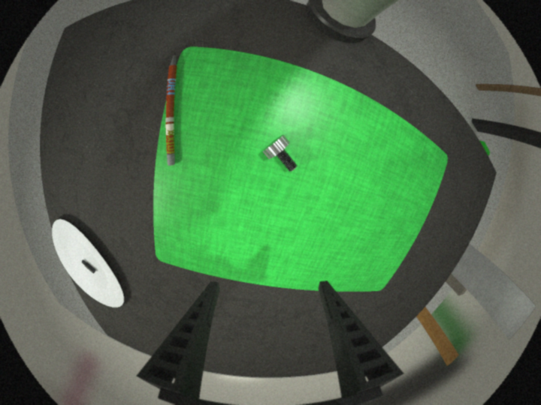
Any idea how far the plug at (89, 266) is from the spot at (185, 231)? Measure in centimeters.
about 29.3 centimeters

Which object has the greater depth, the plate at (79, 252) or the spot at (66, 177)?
the plate at (79, 252)

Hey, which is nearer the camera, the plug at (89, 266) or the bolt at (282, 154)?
the bolt

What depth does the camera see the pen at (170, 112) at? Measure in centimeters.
about 16.4 centimeters

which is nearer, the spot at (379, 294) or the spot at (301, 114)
the spot at (301, 114)

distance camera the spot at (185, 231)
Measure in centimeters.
about 22.8 centimeters

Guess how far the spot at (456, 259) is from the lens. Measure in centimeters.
about 33.1 centimeters

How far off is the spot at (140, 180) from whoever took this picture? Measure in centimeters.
about 19.8 centimeters

